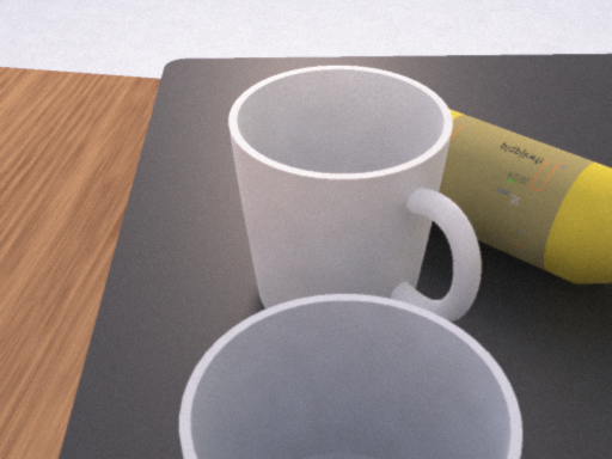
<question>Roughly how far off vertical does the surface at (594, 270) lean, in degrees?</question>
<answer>13 deg</answer>
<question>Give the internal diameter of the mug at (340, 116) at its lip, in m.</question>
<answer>0.083 meters</answer>
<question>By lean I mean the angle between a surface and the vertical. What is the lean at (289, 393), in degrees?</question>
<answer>3 deg</answer>
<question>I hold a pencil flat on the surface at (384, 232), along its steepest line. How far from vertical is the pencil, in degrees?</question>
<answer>5 deg</answer>
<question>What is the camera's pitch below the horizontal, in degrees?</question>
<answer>38 deg</answer>
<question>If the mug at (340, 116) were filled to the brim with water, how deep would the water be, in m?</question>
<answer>0.087 meters</answer>
